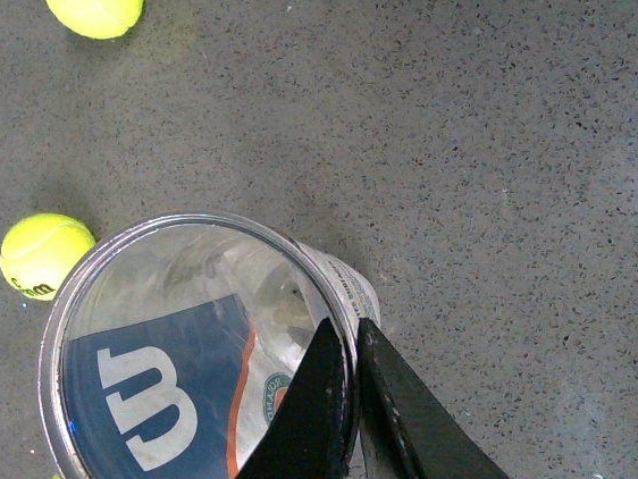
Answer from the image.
Question: How far does the surface at [150, 65] sit from the surface at [629, 122], in cm? Reply in plain English.
Answer: Taking depth into account, the surface at [629, 122] and the surface at [150, 65] are 31.8 centimetres apart.

Question: How far off is the surface at [629, 122] from whoever took this picture, in cm? Reply in plain English.
Answer: The camera is separated from the surface at [629, 122] by 24.1 centimetres.

Question: What's farther from the viewpoint: the surface at [492, 421] or the surface at [179, 203]? Reply in plain English.
Answer: Of the surface at [492, 421] and the surface at [179, 203], the one farther from the camera is the surface at [179, 203].

Question: Depth-wise, which is further back, the surface at [363, 140] or the surface at [150, 65]? Reply in plain English.
Answer: Of the surface at [363, 140] and the surface at [150, 65], the more remote from the camera is the surface at [150, 65].

Question: How far does the camera sit from the surface at [553, 473], in cm? Reply in plain English.
Answer: The distance between the lens and the surface at [553, 473] is 26.2 centimetres.

Question: The surface at [632, 98] is how far from the camera, in cm? Reply in plain English.
Answer: The range from the camera to the surface at [632, 98] is 24.0 centimetres.

